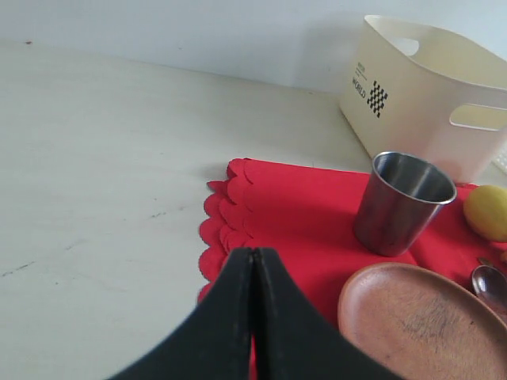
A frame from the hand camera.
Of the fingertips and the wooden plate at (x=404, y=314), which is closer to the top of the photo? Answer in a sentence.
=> The fingertips are nearer the top of the photo than the wooden plate at (x=404, y=314).
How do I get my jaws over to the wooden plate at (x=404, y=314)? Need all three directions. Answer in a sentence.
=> Expressed in the hand's own frame, the displacement to the wooden plate at (x=404, y=314) is 11.9 cm right, 14.3 cm down and 15.1 cm forward.
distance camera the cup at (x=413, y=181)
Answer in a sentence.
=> The z-distance from the camera to the cup at (x=413, y=181) is 37.4 cm.
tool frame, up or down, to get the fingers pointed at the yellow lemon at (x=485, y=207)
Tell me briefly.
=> Move the gripper down.
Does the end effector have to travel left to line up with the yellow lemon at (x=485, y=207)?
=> no
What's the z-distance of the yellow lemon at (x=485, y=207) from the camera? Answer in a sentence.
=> From where the picture was taken, the yellow lemon at (x=485, y=207) is about 41.3 cm away.
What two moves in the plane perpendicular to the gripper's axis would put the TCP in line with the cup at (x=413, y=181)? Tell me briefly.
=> The gripper should go 15.2 cm right and 6.8 cm down.
